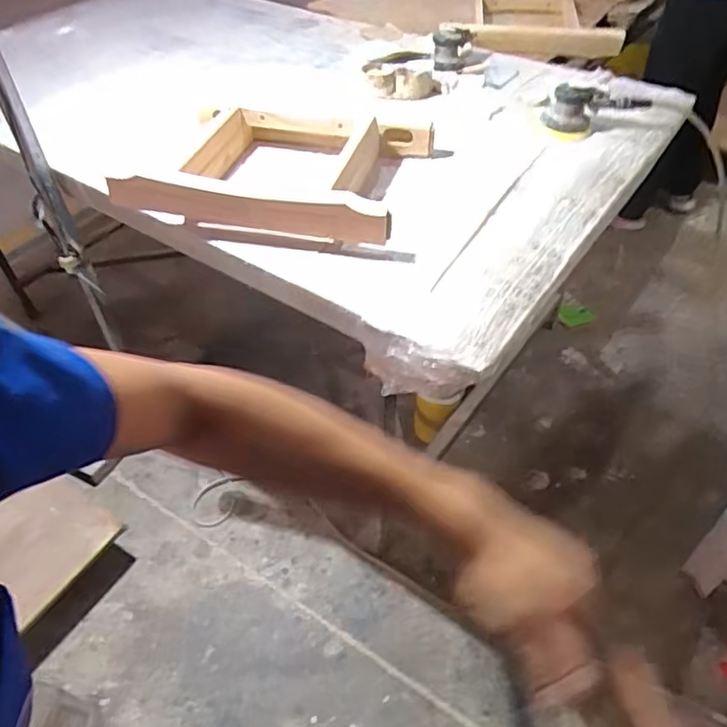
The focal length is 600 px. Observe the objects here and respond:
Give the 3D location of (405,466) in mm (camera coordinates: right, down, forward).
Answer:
(30, 72, 420)

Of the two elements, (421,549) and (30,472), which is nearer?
(30,472)

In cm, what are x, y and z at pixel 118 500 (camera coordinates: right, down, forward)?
(-65.7, 36.8, 160.2)

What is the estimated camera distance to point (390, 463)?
420 millimetres

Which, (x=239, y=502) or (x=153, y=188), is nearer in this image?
(x=153, y=188)

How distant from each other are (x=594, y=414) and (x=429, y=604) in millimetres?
735

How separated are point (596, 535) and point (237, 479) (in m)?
0.935

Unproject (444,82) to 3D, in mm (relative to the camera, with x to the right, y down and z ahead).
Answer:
(206, -712, 1512)

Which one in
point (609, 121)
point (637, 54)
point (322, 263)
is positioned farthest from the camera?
point (637, 54)

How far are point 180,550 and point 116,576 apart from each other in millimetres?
160

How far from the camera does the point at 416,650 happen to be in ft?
4.299

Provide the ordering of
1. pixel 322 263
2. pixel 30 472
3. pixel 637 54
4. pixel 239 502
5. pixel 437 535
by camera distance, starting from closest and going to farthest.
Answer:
pixel 30 472 → pixel 322 263 → pixel 437 535 → pixel 239 502 → pixel 637 54

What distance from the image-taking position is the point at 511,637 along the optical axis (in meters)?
0.372

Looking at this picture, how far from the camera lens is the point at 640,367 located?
186.4cm

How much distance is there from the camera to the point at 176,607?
1.408m

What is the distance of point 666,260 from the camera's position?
2.111 metres

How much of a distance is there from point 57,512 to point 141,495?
0.732 feet

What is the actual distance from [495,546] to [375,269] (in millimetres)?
672

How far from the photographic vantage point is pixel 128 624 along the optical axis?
4.538 ft

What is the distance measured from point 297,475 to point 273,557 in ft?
3.732

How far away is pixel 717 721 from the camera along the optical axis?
1.180m

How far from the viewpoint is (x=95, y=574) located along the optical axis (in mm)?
1451
